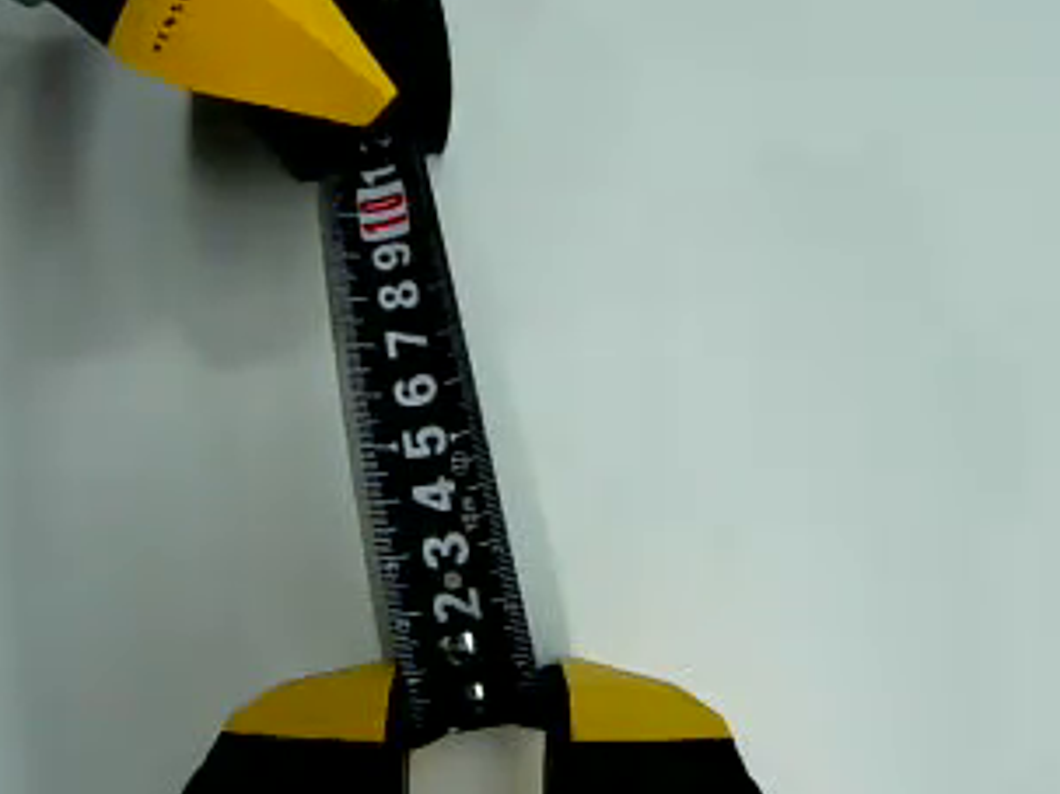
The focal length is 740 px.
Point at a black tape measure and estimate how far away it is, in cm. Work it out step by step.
Position in the image: (446, 575)
Endpoints: (355, 449), (479, 425)
Span in the image = √((479 − 355)² + (449 − 425)²) = 126 px
Real span ≈ 2.0 cm
Distance = focal length × real span ÷ span in the image = 740 × 2.0 ÷ 126 = 11.7 cm
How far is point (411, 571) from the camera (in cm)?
10.9
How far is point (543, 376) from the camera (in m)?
0.148
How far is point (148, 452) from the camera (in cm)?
14.7
